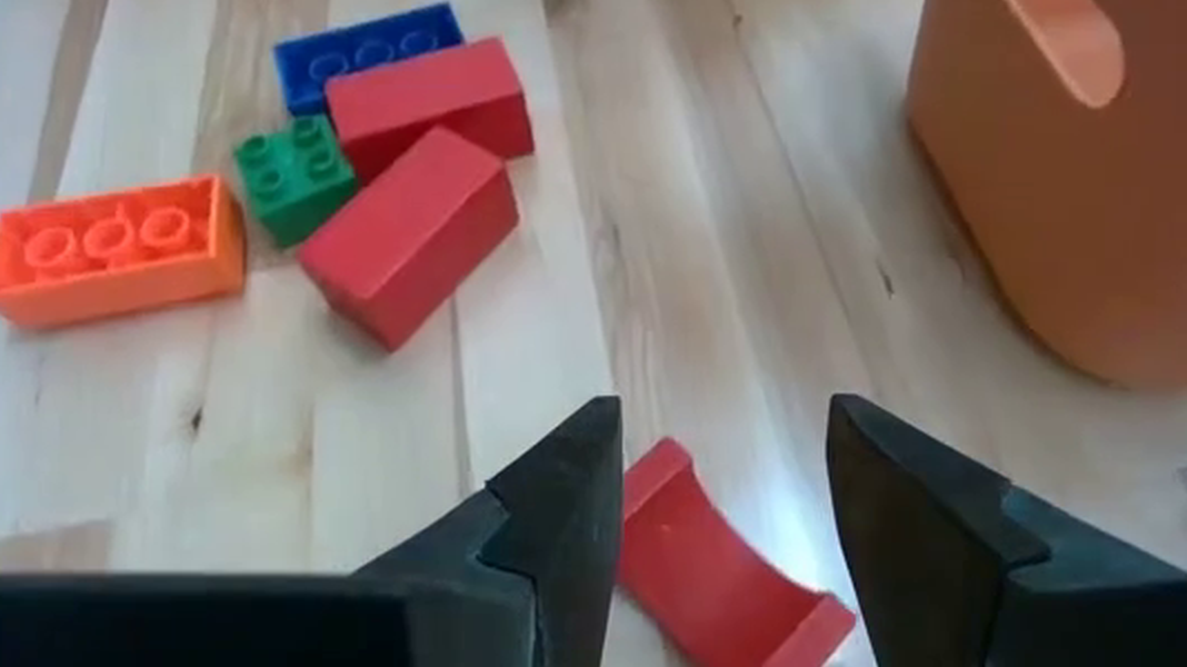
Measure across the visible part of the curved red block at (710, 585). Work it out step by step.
Physical span ≈ 3.1 cm
Endpoints: (663, 635), (750, 545)
Apparent span = √((750 − 663)² + (635 − 545)²) = 125 px
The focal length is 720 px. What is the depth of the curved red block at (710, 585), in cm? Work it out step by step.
Distance from the camera = focal length × physical span / apparent span = 720 × 3.1 / 125 = 17.9 cm
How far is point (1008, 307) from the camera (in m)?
0.23
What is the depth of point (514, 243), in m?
0.24
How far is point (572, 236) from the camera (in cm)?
24.1
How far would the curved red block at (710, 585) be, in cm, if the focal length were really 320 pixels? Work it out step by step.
Distance from the camera = focal length × physical span / apparent span = 320 × 3.1 / 125 = 7.9 cm
